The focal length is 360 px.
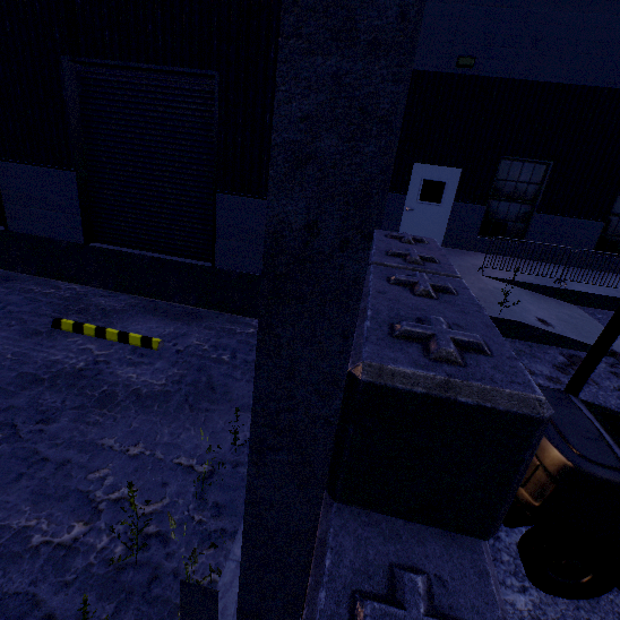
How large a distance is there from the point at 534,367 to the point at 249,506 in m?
6.20

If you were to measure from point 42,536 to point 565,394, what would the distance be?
15.5 feet

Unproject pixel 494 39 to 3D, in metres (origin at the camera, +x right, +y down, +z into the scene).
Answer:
(5.12, -7.53, 9.98)

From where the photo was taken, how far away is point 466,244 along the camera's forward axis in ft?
39.9

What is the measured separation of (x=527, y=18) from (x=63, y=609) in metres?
14.5

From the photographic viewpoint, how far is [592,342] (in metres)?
6.88

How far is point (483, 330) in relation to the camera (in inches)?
93.3

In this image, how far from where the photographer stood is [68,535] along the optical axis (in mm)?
3262

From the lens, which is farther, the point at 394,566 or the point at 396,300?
the point at 396,300

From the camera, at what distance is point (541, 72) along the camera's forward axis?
1008 cm

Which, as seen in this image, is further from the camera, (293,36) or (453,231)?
(453,231)

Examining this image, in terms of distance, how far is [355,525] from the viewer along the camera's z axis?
6.91 ft

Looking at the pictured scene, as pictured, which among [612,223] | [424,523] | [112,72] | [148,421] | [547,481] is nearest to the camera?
[424,523]

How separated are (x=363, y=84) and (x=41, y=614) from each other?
3.96 meters

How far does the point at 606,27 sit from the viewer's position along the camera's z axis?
949 centimetres

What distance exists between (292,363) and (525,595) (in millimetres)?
3100

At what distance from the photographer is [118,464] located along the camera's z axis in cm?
408

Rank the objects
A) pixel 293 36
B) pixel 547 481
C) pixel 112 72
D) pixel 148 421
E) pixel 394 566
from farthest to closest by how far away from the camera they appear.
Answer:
pixel 112 72
pixel 148 421
pixel 547 481
pixel 394 566
pixel 293 36

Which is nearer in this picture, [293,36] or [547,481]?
[293,36]

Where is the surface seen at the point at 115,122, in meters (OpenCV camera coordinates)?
(-3.79, -3.66, 6.96)

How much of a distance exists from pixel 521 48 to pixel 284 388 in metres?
13.1

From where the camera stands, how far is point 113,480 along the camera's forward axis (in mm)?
3873

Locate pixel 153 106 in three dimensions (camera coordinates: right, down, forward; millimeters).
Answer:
(-2956, -3834, 6718)
